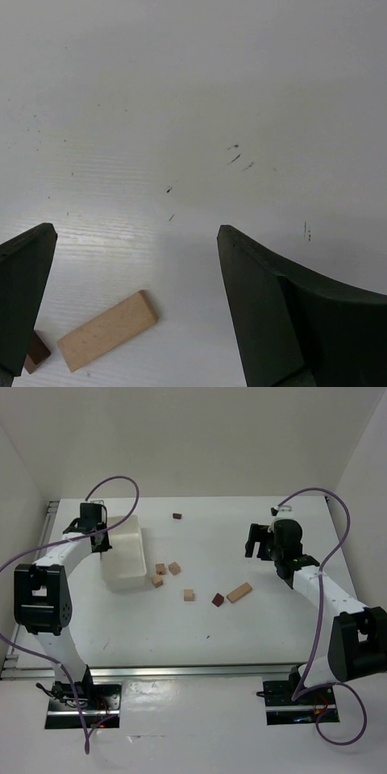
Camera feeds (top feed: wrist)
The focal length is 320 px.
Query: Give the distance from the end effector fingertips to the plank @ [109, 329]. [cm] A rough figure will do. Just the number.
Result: 17
